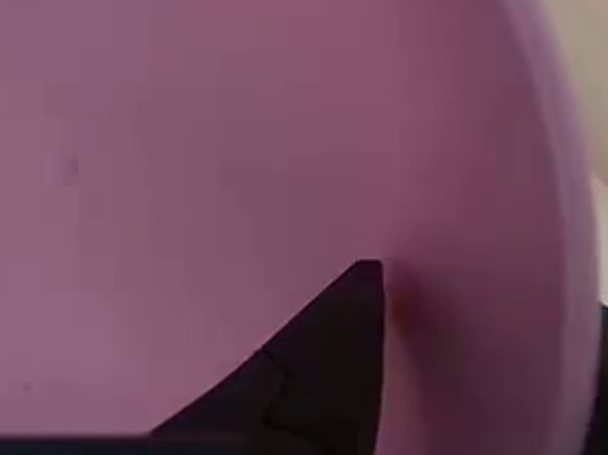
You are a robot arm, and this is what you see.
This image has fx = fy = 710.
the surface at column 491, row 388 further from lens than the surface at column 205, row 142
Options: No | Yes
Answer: No
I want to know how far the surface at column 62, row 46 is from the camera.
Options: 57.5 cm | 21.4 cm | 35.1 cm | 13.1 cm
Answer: 13.1 cm
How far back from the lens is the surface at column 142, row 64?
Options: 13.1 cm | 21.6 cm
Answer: 13.1 cm
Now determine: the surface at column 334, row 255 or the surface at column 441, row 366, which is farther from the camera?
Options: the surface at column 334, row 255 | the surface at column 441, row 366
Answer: the surface at column 334, row 255
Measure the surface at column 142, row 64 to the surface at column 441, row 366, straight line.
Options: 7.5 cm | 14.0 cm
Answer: 7.5 cm
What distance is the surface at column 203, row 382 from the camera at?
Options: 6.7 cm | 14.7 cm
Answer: 14.7 cm
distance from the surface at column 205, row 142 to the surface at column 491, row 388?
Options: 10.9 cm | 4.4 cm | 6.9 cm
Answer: 6.9 cm
